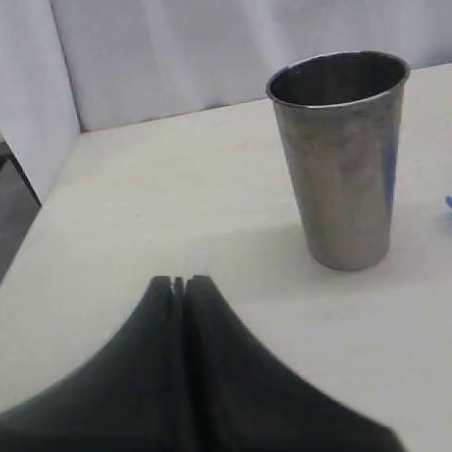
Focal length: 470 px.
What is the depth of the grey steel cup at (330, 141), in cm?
34.4
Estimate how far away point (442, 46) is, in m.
0.618
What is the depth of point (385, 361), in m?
0.284
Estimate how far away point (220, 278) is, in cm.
38.0
